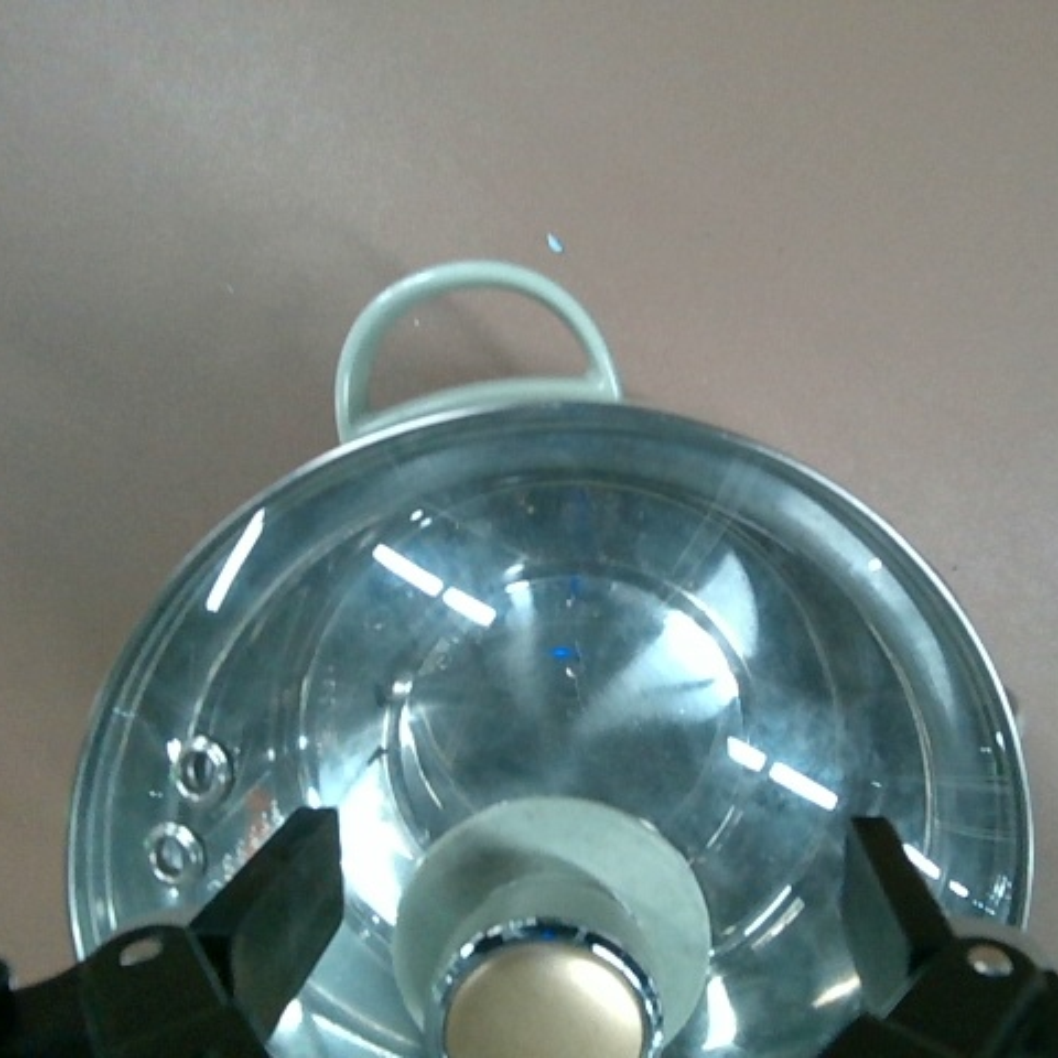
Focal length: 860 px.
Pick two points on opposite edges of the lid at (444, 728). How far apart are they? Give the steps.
Real size ≈ 22.4 cm
Edge pixels: (94, 727), (1015, 732)
Size in the image = √((1015 − 94)² + (732 − 727)²) = 921 px
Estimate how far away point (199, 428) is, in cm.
32.4
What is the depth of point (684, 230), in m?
0.327
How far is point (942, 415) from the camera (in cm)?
34.2
